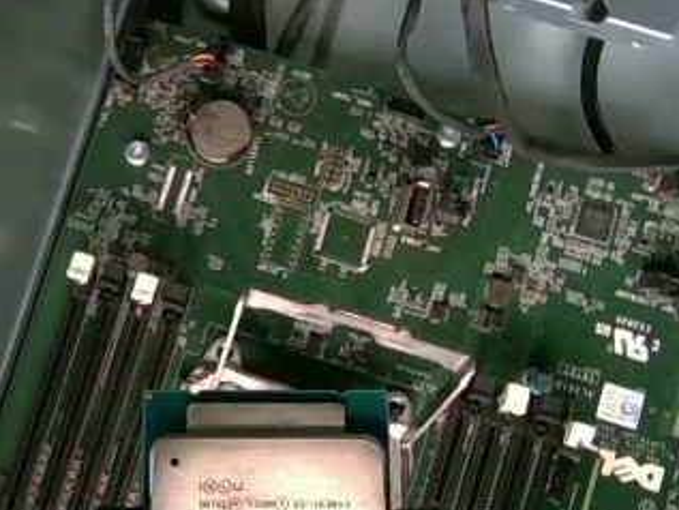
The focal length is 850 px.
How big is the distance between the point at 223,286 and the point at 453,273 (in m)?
0.073

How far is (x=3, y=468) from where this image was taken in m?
0.262

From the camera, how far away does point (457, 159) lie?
28.1cm

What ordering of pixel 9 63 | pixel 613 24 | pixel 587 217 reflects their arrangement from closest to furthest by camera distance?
pixel 9 63 < pixel 613 24 < pixel 587 217

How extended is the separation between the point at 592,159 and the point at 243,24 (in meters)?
0.121

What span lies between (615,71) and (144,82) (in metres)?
0.157

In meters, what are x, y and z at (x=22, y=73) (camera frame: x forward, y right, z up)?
(0.185, -0.073, 0.042)

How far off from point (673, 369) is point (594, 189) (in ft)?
0.199

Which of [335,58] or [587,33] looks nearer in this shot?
[587,33]

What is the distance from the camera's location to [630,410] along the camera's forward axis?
0.285 metres

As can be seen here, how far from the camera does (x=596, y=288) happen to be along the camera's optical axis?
28.5cm

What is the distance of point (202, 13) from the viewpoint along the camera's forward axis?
28.7cm

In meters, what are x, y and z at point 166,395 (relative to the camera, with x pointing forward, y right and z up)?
(0.158, -0.032, -0.026)

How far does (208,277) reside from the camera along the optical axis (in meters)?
0.271

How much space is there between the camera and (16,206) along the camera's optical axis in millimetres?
218

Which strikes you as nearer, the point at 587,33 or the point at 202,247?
the point at 587,33

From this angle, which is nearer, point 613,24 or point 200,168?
point 613,24

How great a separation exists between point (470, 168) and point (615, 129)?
0.177 feet

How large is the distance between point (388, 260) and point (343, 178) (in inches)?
1.17

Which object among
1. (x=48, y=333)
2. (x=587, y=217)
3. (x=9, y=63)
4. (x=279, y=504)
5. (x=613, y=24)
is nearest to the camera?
(x=279, y=504)

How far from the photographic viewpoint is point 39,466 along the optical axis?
0.861ft

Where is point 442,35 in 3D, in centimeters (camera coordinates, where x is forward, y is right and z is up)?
(29.4, 3.5, 7.6)

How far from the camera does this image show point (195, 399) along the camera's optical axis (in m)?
0.157
